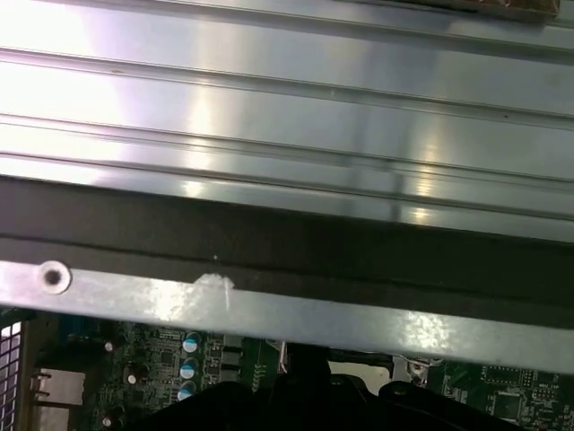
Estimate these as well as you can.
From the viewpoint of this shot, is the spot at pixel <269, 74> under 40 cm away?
yes
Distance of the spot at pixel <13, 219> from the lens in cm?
roughly 5 cm
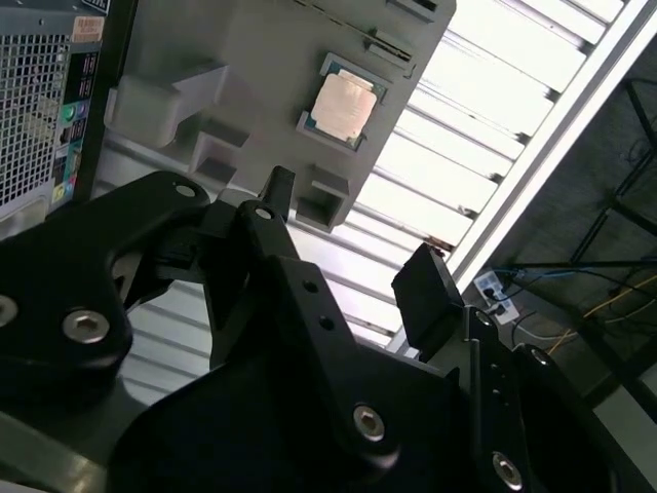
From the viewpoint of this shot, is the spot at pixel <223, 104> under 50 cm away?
yes
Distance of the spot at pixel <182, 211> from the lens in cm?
roughly 10 cm
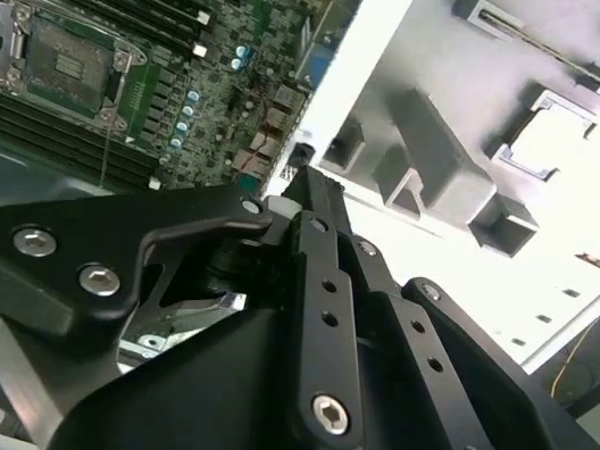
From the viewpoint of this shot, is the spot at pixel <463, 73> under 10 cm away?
no
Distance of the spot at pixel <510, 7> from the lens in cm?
roughly 31 cm
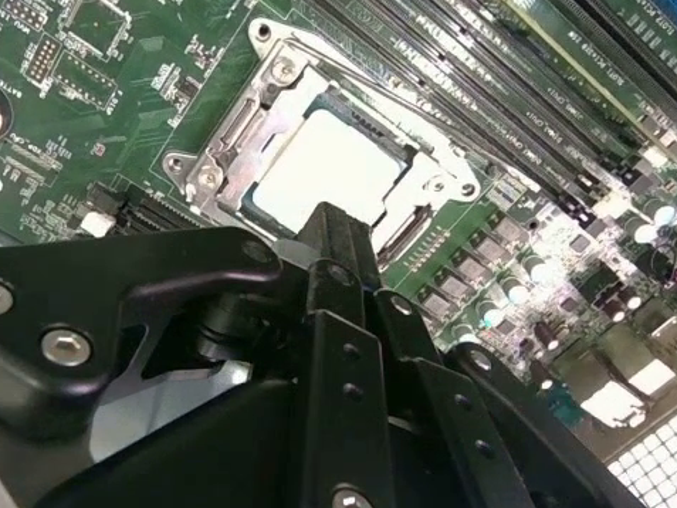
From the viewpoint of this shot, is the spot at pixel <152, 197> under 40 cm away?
yes
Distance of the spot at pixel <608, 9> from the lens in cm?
roughly 19 cm
